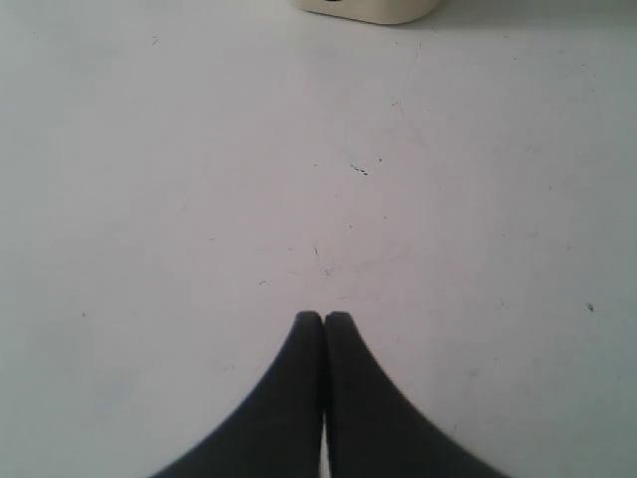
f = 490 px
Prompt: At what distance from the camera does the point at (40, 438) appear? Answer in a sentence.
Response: From the lens, the point at (40, 438) is about 0.215 m away.

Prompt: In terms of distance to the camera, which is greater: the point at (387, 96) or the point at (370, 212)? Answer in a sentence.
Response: As for the point at (387, 96) and the point at (370, 212), the farther away is the point at (387, 96).

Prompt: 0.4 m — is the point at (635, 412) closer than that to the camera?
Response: Yes.

